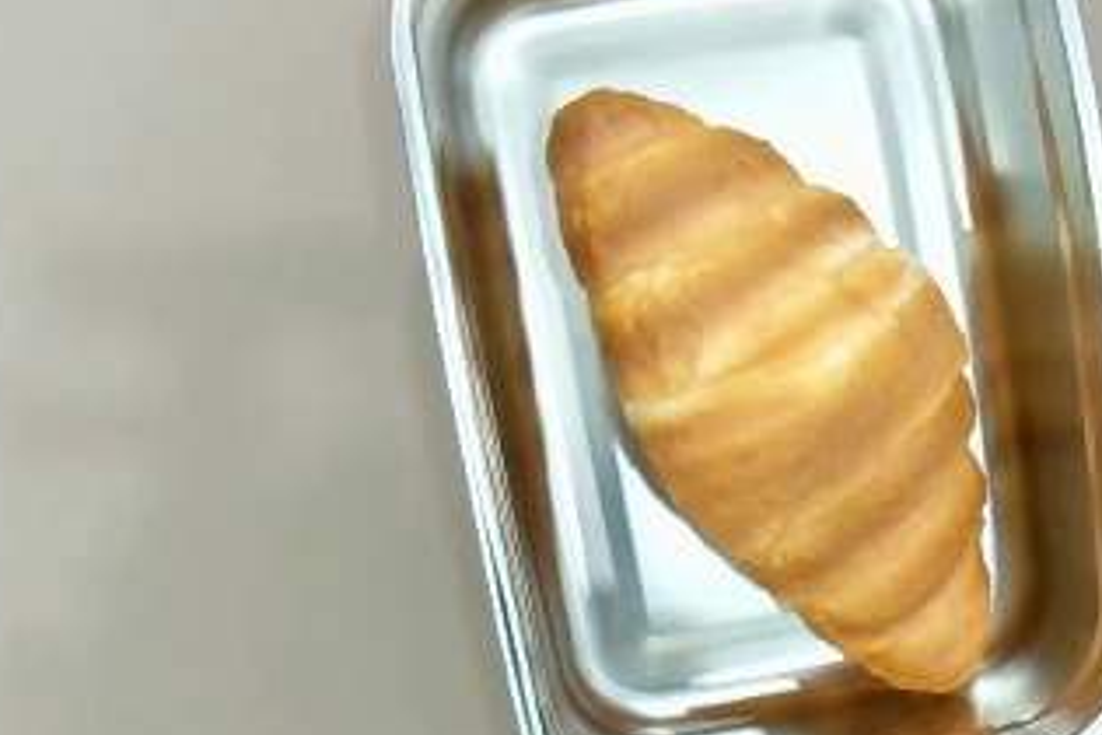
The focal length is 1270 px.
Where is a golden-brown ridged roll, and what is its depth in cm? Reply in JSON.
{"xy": [785, 355], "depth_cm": 24.9}
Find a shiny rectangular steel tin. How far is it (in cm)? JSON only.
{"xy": [848, 1], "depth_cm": 26.7}
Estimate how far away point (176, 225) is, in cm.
27.2
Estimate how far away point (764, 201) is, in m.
0.25
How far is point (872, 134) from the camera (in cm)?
27.4
